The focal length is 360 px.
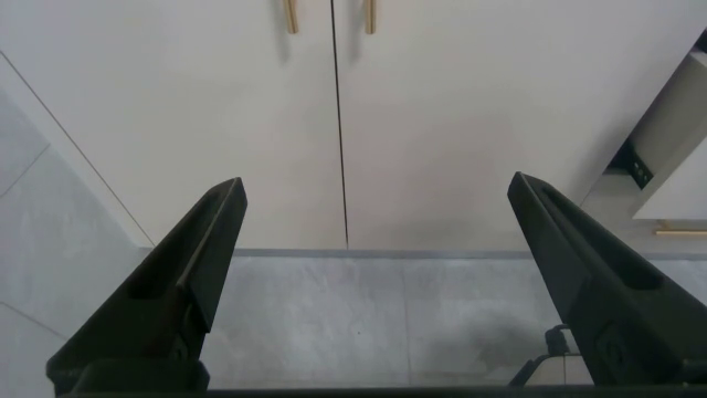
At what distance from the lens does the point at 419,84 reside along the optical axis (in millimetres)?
395

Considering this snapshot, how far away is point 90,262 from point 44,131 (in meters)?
0.221

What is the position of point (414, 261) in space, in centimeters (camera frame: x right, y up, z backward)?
(13.3, -12.4, -77.5)

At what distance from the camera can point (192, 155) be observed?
0.480 meters

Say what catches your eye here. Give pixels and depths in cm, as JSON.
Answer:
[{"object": "cabinet doors", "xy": [443, 122], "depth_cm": 43.1}]

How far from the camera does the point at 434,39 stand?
0.359 m

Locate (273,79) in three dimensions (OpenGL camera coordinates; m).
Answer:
(-0.087, 0.136, -0.395)

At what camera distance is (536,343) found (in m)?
0.668

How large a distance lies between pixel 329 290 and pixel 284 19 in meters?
0.523

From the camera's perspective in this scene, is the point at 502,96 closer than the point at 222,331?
Yes

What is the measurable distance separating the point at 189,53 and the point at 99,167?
25.1cm

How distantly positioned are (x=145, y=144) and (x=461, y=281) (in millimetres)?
611

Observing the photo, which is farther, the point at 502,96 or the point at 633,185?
the point at 633,185

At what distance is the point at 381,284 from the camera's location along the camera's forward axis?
0.738 m

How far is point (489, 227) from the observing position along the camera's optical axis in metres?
0.576

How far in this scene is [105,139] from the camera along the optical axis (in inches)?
18.40

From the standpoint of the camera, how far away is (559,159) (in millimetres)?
472

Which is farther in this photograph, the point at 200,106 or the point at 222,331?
the point at 222,331
